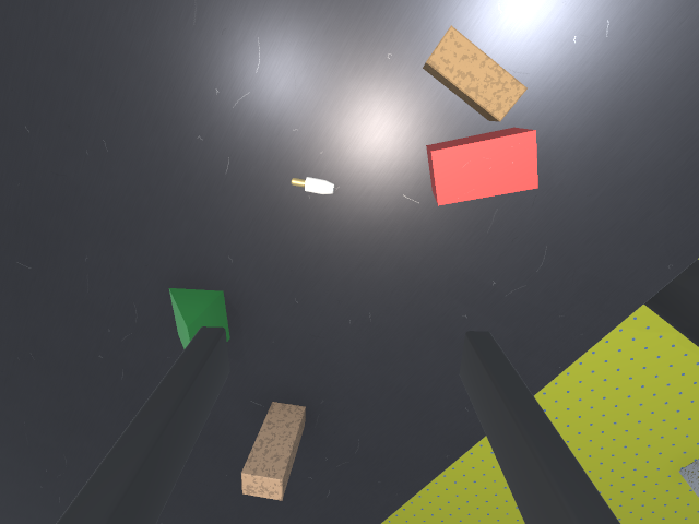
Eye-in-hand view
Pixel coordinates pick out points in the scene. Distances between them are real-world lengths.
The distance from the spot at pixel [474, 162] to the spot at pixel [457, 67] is 54 mm.
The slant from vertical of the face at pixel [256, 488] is 90 deg.
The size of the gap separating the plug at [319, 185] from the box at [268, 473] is 210 mm.
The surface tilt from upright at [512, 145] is 90 deg.
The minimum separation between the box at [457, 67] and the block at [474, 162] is 8 mm.
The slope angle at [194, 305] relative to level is 90 deg.
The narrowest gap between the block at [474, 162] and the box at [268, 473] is 235 mm.
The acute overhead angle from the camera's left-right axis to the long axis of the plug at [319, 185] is 9 deg.
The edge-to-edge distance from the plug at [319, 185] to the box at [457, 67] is 95 mm.
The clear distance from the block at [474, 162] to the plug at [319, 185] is 69 mm.
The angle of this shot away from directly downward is 23 deg.
